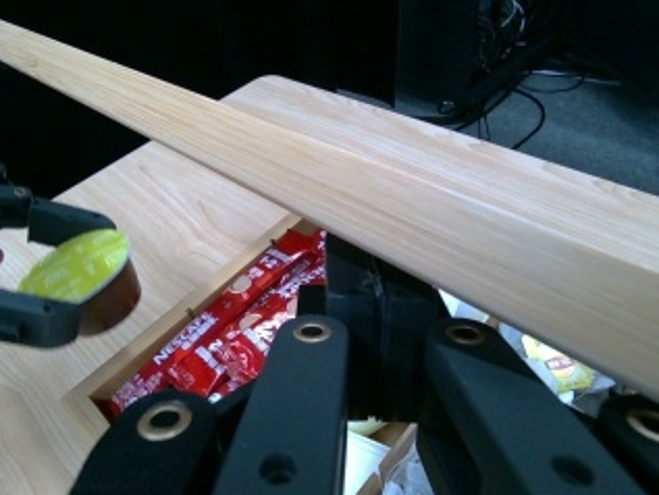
**camera to the spot at pixel (x=470, y=209) distance pls
Use a full sentence.**
The z-distance from the camera to the spot at pixel (x=470, y=209) is 7.1 cm.

**Depth check: which is nearer the camera, the spot at pixel (x=28, y=317) or the spot at pixel (x=574, y=111)? Use a full sentence.**
Between the spot at pixel (x=28, y=317) and the spot at pixel (x=574, y=111), the one more in the foreground is the spot at pixel (x=28, y=317).

**what depth is the spot at pixel (x=244, y=340) at
Use a full sentence.**
The spot at pixel (x=244, y=340) appears at a camera distance of 23.6 cm.

**Measured from the camera, is the spot at pixel (x=84, y=358) farther than the spot at pixel (x=80, y=464)? (Y/N)**
Y

**camera to the spot at pixel (x=574, y=319) distance pls
Use a full sentence.**
The spot at pixel (x=574, y=319) sits 6.1 cm from the camera.

**Now find how far the spot at pixel (x=574, y=319) is from the spot at pixel (x=244, y=340). Use a full sentence.**
The direct distance between the spot at pixel (x=244, y=340) and the spot at pixel (x=574, y=319) works out to 19.5 cm.

